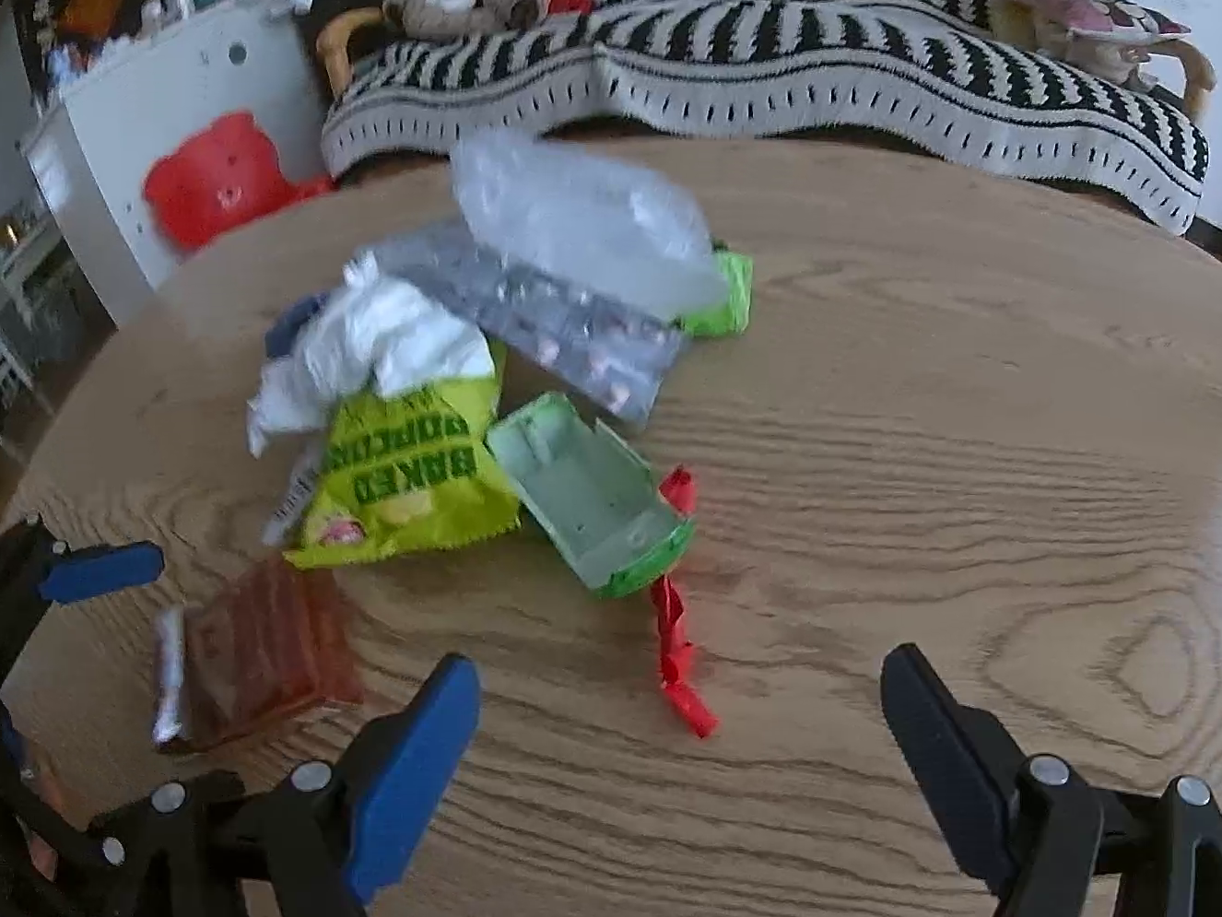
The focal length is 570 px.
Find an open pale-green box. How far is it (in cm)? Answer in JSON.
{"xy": [589, 495], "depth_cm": 16.4}
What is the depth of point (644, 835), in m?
0.13
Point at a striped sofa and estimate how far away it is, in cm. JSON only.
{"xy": [773, 62], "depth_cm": 63.1}
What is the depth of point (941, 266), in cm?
25.9
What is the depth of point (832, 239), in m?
0.28
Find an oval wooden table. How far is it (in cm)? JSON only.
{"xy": [1050, 458], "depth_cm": 18.8}
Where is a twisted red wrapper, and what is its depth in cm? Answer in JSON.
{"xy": [676, 642], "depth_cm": 15.1}
